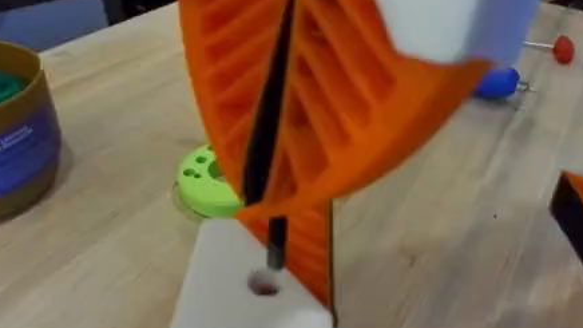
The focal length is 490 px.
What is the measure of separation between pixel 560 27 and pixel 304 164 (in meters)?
0.799

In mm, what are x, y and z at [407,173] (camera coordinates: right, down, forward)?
(110, 9, 454)

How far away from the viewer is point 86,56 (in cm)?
62.8

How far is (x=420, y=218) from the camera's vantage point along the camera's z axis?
406mm

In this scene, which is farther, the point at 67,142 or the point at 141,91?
the point at 141,91

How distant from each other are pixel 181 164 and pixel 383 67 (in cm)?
34.0

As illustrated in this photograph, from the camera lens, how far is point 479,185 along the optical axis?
0.443 metres

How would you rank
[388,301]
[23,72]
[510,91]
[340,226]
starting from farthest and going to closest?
[510,91] → [23,72] → [340,226] → [388,301]

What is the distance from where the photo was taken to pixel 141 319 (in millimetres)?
329

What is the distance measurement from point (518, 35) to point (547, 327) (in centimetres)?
29.2

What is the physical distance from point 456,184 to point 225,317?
0.379 m

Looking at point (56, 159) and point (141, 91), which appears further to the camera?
point (141, 91)

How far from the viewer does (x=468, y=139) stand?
50.1cm

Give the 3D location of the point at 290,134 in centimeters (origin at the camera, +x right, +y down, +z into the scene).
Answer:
(0.0, -0.8, 12.8)

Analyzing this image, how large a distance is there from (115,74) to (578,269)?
0.524 m

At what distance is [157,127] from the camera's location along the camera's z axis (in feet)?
1.666

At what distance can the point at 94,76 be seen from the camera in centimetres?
58.9

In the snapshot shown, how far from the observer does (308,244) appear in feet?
0.417

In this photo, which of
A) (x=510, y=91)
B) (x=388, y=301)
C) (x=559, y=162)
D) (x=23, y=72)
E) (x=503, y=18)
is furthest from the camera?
(x=510, y=91)

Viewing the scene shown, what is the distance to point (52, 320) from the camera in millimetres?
329

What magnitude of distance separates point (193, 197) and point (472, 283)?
226 mm

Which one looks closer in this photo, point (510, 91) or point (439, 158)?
point (439, 158)

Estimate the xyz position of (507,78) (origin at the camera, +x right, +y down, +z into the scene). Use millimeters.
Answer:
(246, -97, 537)
